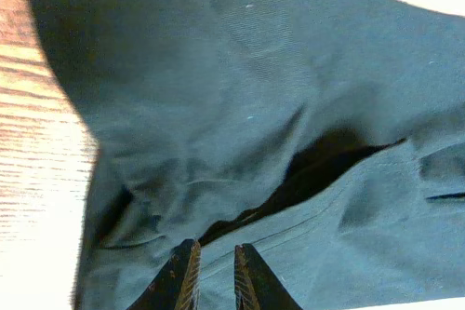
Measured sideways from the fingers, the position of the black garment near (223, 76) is 0.3cm to the right.
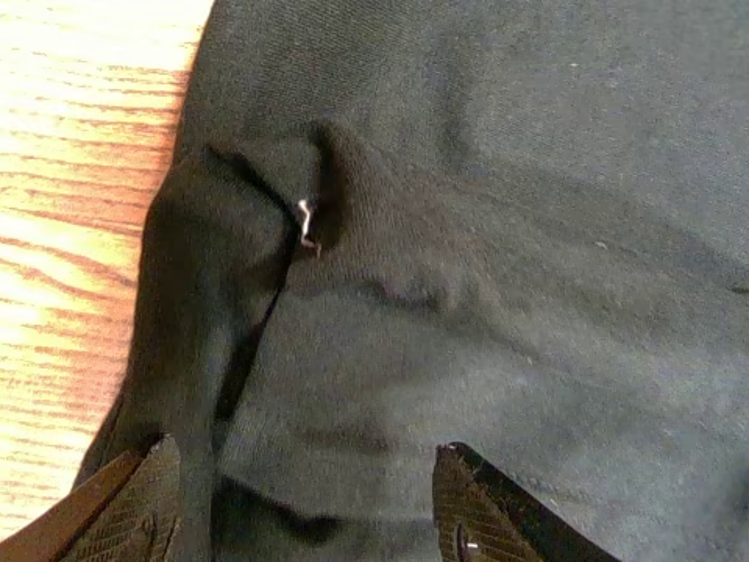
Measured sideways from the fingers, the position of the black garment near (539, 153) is 6.3cm to the right.
